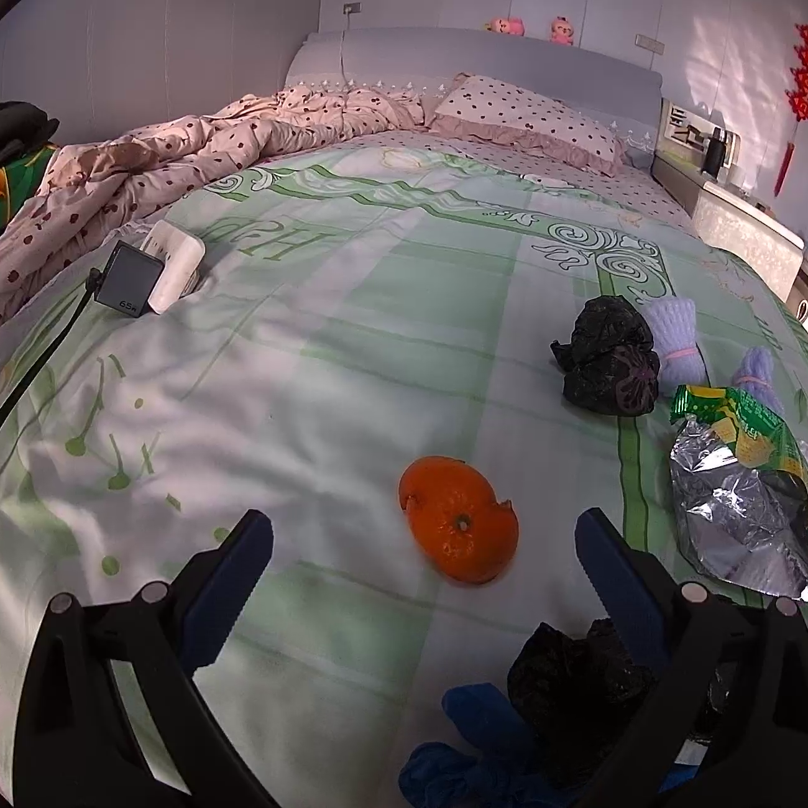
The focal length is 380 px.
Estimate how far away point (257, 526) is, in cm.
9.8
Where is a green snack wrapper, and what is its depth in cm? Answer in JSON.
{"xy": [739, 419], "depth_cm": 15.7}
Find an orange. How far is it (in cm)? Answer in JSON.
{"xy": [467, 531], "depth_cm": 14.1}
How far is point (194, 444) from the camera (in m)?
0.186
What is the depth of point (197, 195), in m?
0.460
